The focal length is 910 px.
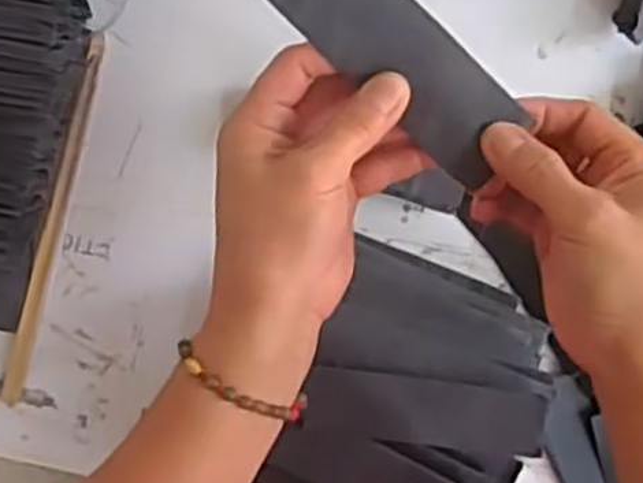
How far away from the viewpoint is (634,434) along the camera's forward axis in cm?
38.8

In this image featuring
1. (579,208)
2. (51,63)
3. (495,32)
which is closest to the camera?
(579,208)

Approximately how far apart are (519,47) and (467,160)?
28.2cm

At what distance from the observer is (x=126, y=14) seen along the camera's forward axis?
0.668 m

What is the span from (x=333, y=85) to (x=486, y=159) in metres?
0.077

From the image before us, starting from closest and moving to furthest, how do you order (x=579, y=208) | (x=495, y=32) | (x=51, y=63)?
(x=579, y=208) → (x=51, y=63) → (x=495, y=32)

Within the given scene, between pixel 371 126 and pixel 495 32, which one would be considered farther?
pixel 495 32

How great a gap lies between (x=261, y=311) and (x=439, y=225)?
30.3 cm

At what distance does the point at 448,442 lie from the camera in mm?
590

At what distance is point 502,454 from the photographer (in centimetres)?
58.2

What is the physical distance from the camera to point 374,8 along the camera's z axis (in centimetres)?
40.1

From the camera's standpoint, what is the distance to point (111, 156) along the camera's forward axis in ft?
2.190

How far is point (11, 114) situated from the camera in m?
0.597

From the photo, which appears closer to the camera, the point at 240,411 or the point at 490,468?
the point at 240,411

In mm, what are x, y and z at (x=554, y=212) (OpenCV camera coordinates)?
(98, -12, 384)

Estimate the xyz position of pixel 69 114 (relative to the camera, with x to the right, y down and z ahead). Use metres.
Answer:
(-0.183, -0.092, 0.656)

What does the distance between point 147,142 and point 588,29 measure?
332mm

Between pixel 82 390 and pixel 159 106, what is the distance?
21.5 centimetres

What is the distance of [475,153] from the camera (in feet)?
1.351

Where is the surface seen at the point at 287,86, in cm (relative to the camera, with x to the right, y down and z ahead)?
(-1.5, -6.9, 40.4)

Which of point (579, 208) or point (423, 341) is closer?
point (579, 208)

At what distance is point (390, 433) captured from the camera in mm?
592

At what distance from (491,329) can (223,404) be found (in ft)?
0.906
